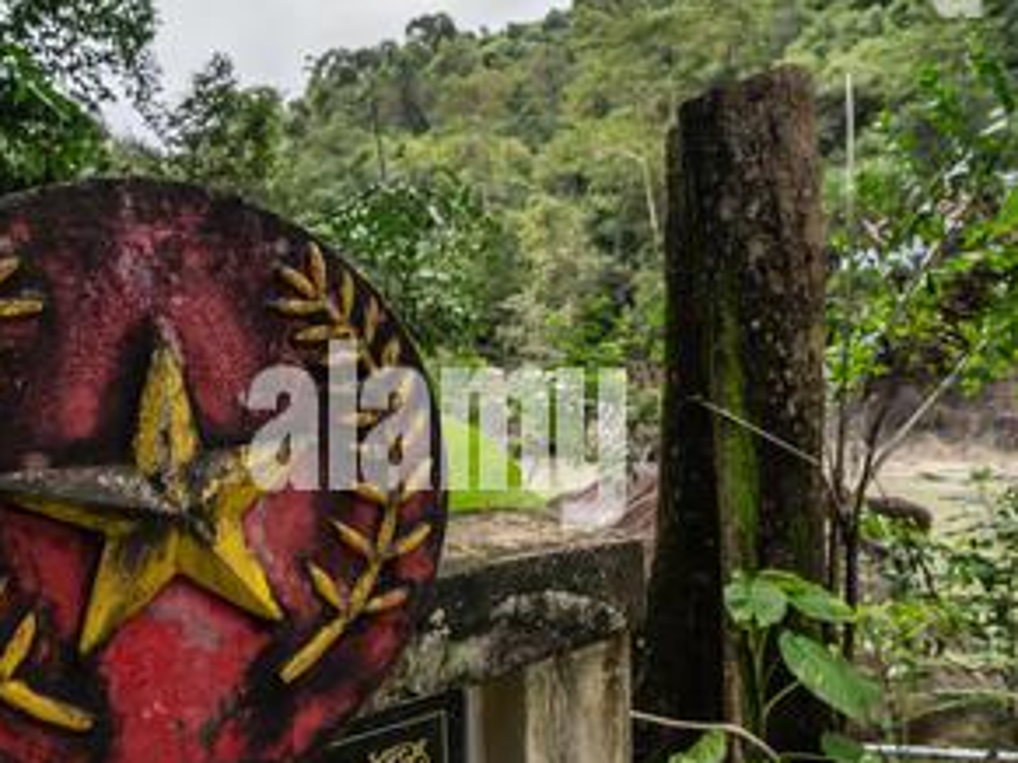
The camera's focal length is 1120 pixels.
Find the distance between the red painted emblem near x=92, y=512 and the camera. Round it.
89 centimeters
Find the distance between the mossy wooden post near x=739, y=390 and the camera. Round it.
207 centimeters
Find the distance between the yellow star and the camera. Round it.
91 centimeters
